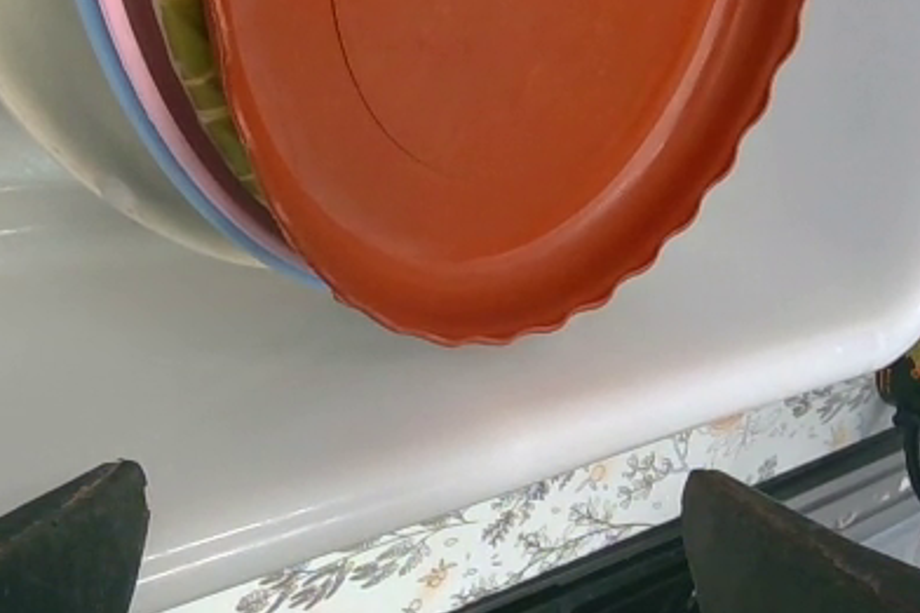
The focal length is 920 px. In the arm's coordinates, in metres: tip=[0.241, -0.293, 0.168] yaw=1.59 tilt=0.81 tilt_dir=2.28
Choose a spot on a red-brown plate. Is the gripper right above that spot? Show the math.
Red-brown plate: pixel (510, 27)
Where the gripper would land: (196, 351)
Offset right in the picture ≈ 0.067 m
Offset up in the picture ≈ 0.067 m
Picture right, in the arm's axes = (cos(yaw), sin(yaw)) = (cos(1.59), sin(1.59)) = (-0.019, 1.000)
Picture up, in the arm's axes = (-sin(yaw), cos(yaw)) = (-1.000, -0.019)
Move = offset right × picture right + offset up × picture up = 0.067 × (-0.019, 1.000) + 0.067 × (-1.000, -0.019) = (-0.068, 0.066) m
Goal = tip + move = (0.241, -0.293) + (-0.068, 0.066) = (0.173, -0.227) m
Distance to move = √((-0.068)² + 0.066²) = 0.095 m
Lined up (within 0.02 m)? 0.095 ≥ 0.02, so no
